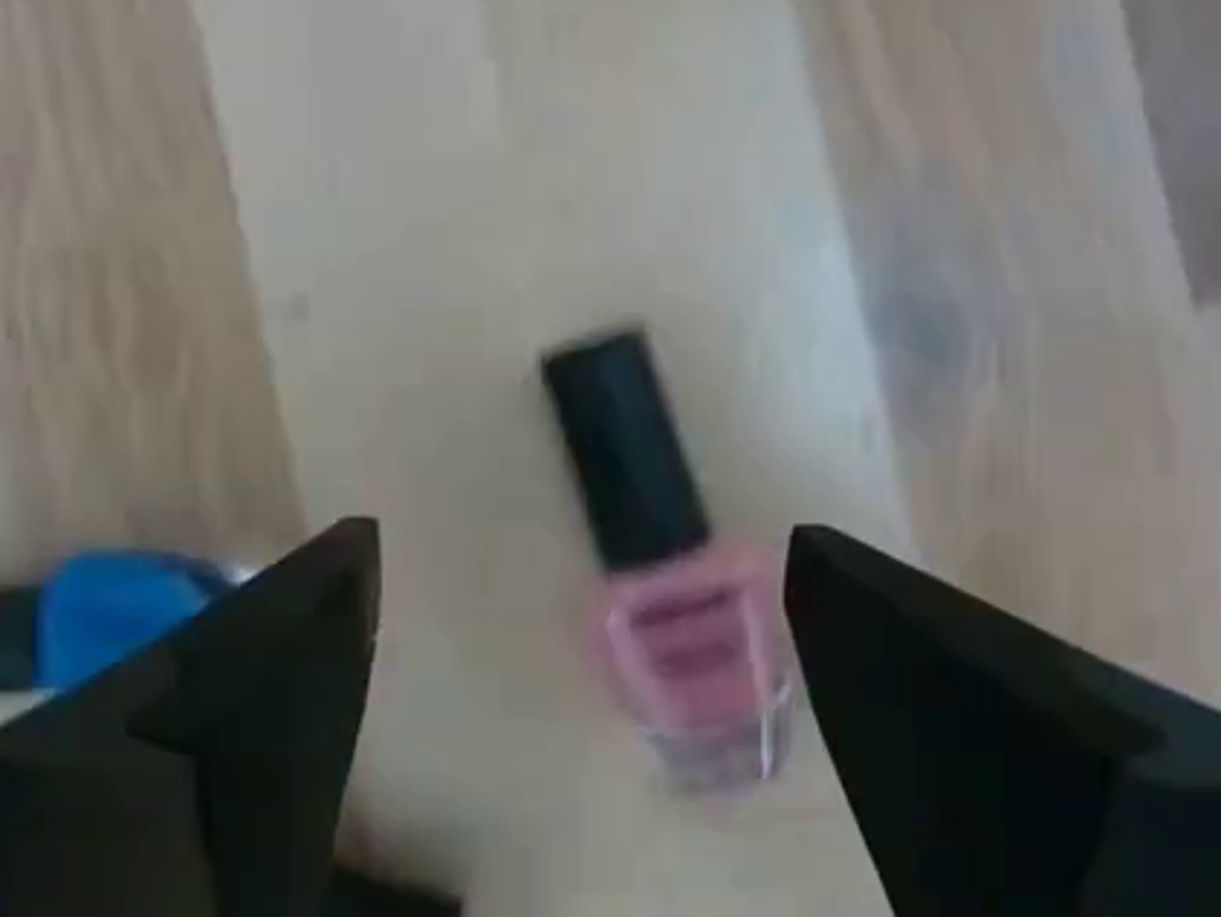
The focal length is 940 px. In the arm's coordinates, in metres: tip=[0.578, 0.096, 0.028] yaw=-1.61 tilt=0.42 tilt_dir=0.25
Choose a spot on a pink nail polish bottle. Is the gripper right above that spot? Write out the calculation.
Pink nail polish bottle: at (690, 637)
Where the gripper would land: (594, 532)
Gap right in the picture ≈ 0.015 m
Gap up in the picture ≈ -0.014 m
Picture right, in the arm's axes = (cos(yaw), sin(yaw)) = (cos(-1.61), sin(-1.61)) = (-0.039, -0.999)
Picture up, in the arm's axes = (-sin(yaw), cos(yaw)) = (0.999, -0.039)
Move = gap right * picture right + gap up * picture up = 0.015 * (-0.039, -0.999) + (-0.014) * (0.999, -0.039) = (-0.015, -0.014) m
New position = tip + move = (0.578, 0.096) + (-0.015, -0.014) = (0.563, 0.082) m
Distance to move = sqrt((-0.015)^2 + (-0.014)^2) = 0.021 m
Lined up (within 0.02 m)? 0.021 >= 0.02, so no
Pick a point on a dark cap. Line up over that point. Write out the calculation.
Dark cap: at (646, 513)
Where the gripper would land: (594, 532)
Gap right in the picture ≈ 0.008 m
Gap up in the picture ≈ 0.003 m
Picture right, in the arm's axes = (cos(yaw), sin(yaw)) = (cos(-1.61), sin(-1.61)) = (-0.039, -0.999)
Picture up, in the arm's axes = (-sin(yaw), cos(yaw)) = (0.999, -0.039)
Move = gap right * picture right + gap up * picture up = 0.008 * (-0.039, -0.999) + 0.003 * (0.999, -0.039) = (0.003, -0.008) m
New position = tip + move = (0.578, 0.096) + (0.003, -0.008) = (0.581, 0.088) m
Distance to move = sqrt(0.003^2 + (-0.008)^2) = 0.009 m
Lined up before moving (within 0.02 m)? 0.009 < 0.02, so yes
